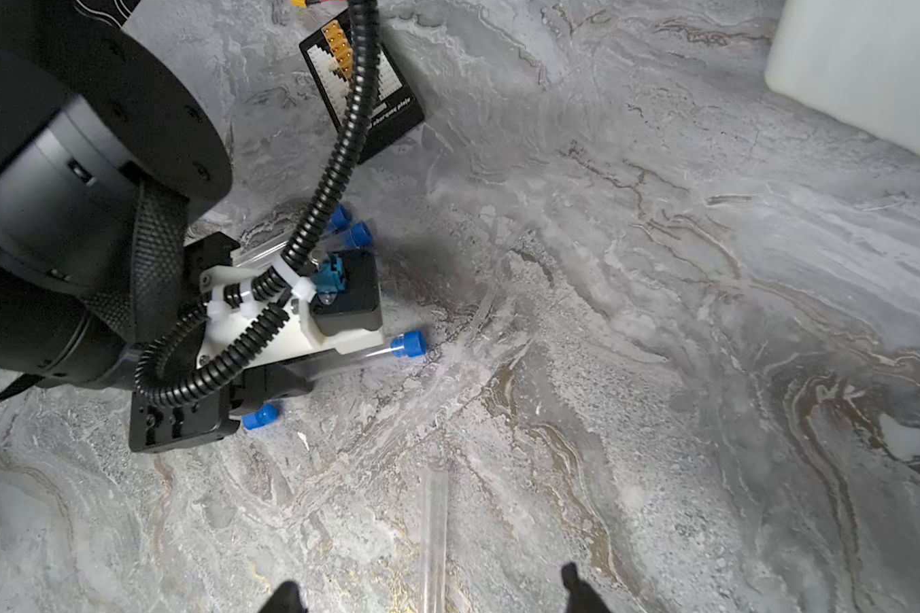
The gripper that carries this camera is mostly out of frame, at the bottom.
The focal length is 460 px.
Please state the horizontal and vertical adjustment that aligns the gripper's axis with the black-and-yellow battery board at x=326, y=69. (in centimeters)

Left 10.2 cm; up 11.5 cm.

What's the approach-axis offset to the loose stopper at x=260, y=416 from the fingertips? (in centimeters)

About 19.0 cm.

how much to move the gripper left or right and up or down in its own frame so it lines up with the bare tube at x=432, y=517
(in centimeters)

Left 0.6 cm; down 11.5 cm.

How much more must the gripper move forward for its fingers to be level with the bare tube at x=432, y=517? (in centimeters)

About 13.8 cm.

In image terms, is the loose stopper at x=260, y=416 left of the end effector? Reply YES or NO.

YES.

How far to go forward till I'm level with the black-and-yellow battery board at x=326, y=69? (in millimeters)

About 393 mm.

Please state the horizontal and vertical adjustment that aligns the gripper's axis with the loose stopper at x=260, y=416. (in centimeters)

Left 12.1 cm; down 8.4 cm.

